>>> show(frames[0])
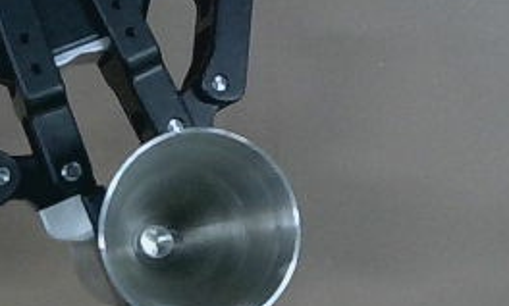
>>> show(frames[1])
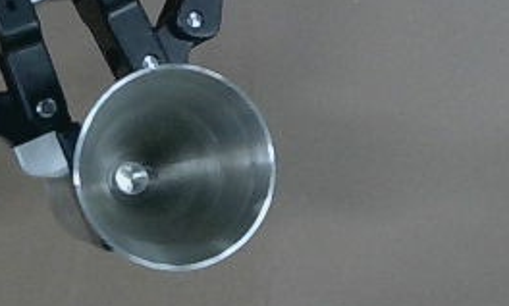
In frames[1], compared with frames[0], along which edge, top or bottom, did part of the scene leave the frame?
top
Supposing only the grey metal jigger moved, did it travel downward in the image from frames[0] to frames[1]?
no
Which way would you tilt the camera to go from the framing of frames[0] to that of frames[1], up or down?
down
